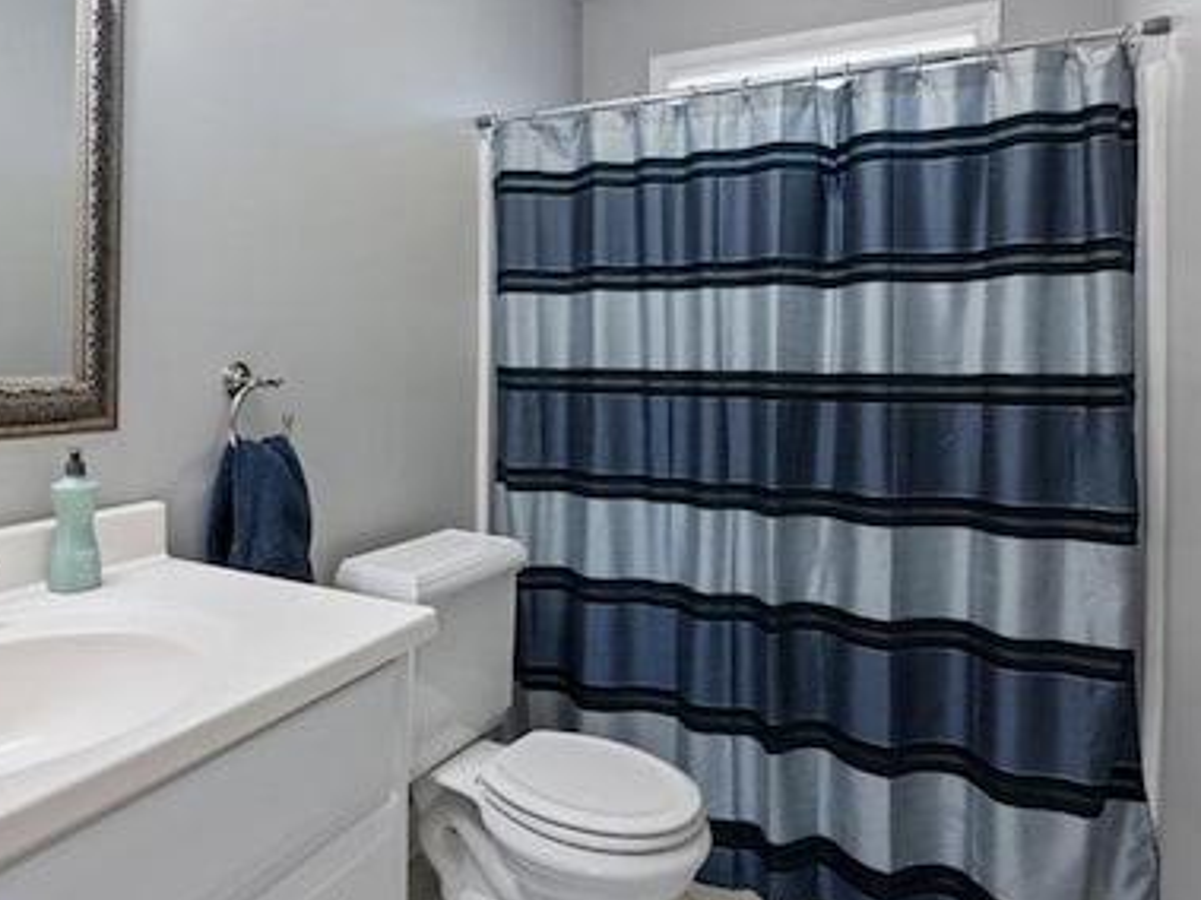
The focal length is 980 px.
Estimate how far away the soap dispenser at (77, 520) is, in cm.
132.6
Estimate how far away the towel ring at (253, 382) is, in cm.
169.6
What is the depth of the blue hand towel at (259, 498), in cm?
161.5
